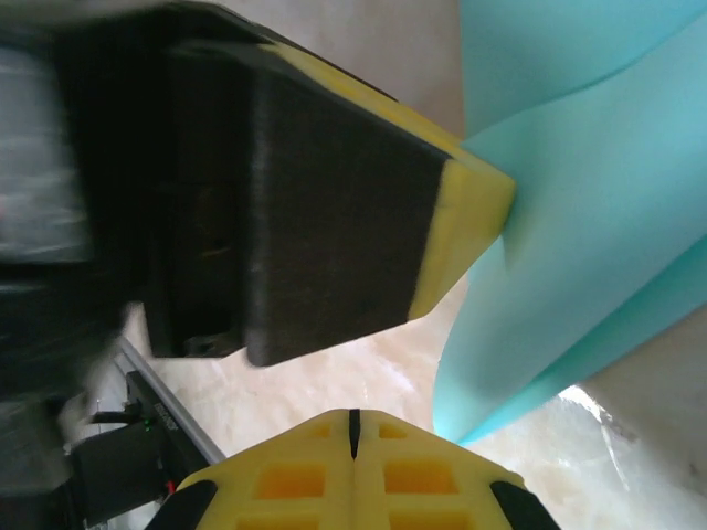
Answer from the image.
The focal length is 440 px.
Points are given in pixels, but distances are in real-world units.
- Measure how far point 167,230 and point 328,226 are from each other. A rough figure will do.
- approximately 3 centimeters
- Depth check: which is nearer the camera, point 398,42 or point 182,166?
- point 182,166
- Depth to point 167,230, please. A rough figure will do.
- approximately 8 centimeters
- Give me the depth of point 641,178. A rough figure will do.
- approximately 9 centimeters
- Please tell me the depth of point 189,232 as seen from the camera. A rough figure will do.
- approximately 8 centimeters
